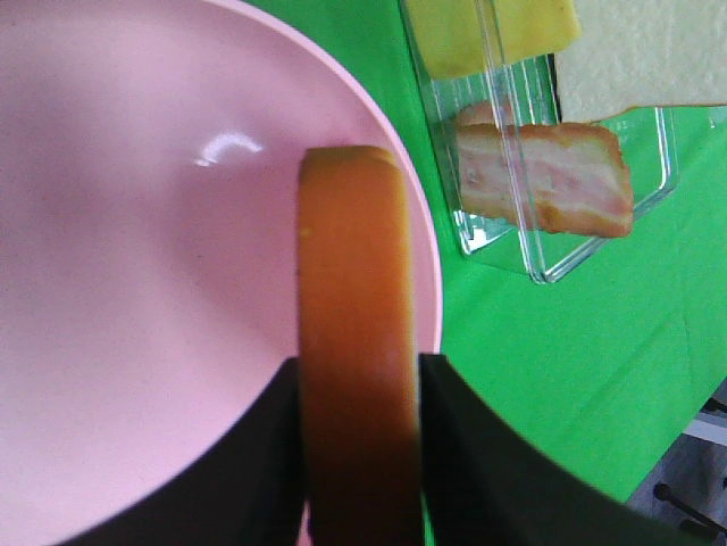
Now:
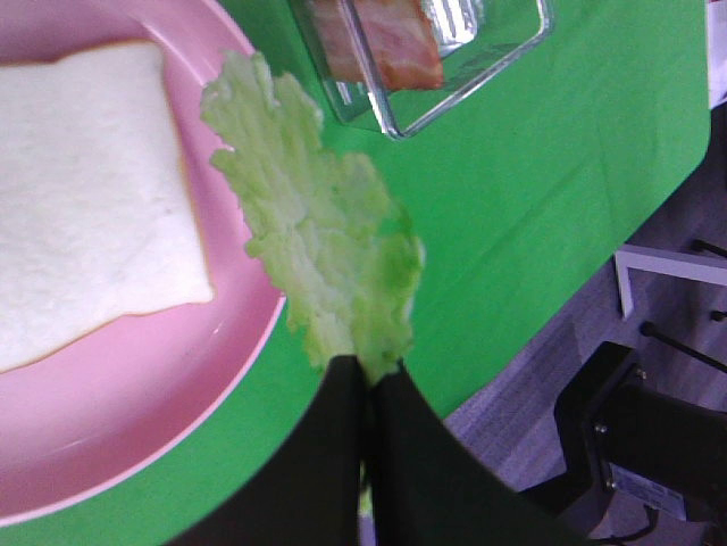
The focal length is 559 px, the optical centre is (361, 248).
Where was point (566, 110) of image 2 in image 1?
[658, 264]
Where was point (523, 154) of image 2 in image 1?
[619, 304]
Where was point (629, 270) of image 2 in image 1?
hidden
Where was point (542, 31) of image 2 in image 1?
[663, 185]
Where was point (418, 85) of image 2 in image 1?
[592, 232]
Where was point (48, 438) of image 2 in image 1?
out of view
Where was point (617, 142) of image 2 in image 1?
[699, 301]
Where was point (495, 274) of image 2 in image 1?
[588, 434]
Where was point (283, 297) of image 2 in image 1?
hidden
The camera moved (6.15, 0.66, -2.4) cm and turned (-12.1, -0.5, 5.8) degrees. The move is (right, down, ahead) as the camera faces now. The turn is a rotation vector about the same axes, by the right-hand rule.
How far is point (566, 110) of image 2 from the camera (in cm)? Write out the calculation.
Same point in image 1: (658, 264)
Lens distortion: small
Corrected for the turn = (658, 264) rotated by (12.1, 0.5, -5.8) degrees = (665, 113)
Parallax in x = 665 - 566 = 99 px
Pixels from centre = 665 - 361 = 304 px
Depth = (focal length * move right - pixels from centre * move ahead) / parallax = (559 * 6.15 - 304 * (-2.4)) / 99 = (3437.85 - (-729.6)) / 99 = 4167.45 / 99 = 42.1 cm
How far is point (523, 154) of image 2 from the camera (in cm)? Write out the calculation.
Same point in image 1: (619, 304)
Lens distortion: small
Corrected for the turn = (619, 304) rotated by (12.1, 0.5, -5.8) degrees = (625, 159)
Parallax in x = 625 - 523 = 102 px
Pixels from centre = 625 - 361 = 264 px
Depth = (focal length * move right - pixels from centre * move ahead) / parallax = (559 * 6.15 - 264 * (-2.4)) / 102 = (3437.85 - (-633.6)) / 102 = 4071.45 / 102 = 39.9 cm
